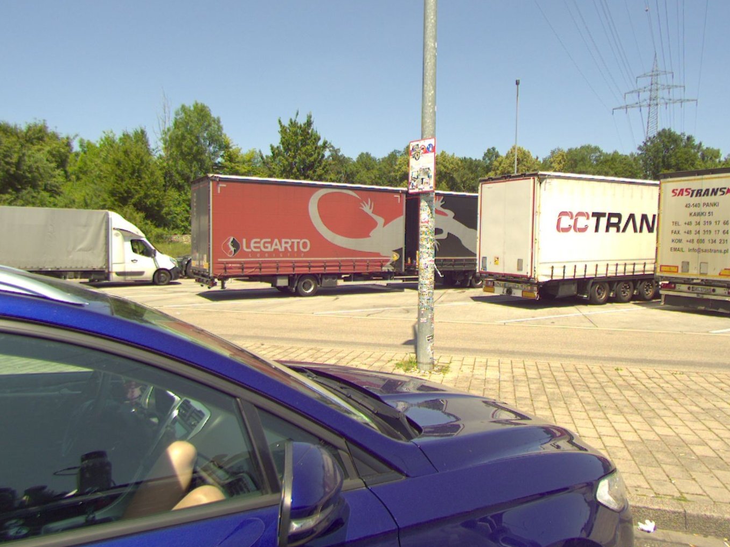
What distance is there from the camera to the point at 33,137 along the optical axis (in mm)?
43934

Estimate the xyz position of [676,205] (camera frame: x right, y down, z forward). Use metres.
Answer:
(9.26, -1.96, 15.92)

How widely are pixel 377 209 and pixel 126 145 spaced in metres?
24.9

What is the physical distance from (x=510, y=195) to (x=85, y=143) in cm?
4050

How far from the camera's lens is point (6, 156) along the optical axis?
35159 millimetres

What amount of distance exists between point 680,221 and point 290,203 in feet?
40.3

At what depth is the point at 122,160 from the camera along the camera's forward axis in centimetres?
3635

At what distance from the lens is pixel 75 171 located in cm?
4280

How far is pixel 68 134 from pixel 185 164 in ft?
45.6

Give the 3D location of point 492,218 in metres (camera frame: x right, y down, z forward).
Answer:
(4.12, -1.73, 17.28)

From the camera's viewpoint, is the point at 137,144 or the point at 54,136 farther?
the point at 54,136

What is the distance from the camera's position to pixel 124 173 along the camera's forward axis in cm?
3656

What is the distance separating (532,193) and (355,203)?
6755 mm

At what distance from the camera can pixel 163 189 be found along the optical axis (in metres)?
38.4

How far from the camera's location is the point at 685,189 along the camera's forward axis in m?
15.7

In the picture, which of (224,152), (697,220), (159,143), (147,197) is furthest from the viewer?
(159,143)

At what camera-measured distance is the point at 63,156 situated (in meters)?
44.4

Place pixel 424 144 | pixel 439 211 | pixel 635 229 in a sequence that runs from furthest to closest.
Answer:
pixel 439 211 → pixel 635 229 → pixel 424 144

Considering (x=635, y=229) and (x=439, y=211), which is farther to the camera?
(x=439, y=211)

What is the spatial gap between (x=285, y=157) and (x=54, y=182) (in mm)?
16928

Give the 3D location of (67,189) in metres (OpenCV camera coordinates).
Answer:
(-22.25, -6.06, 39.24)

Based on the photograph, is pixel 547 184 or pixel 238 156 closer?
pixel 547 184

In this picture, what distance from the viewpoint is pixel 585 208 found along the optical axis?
17.0m
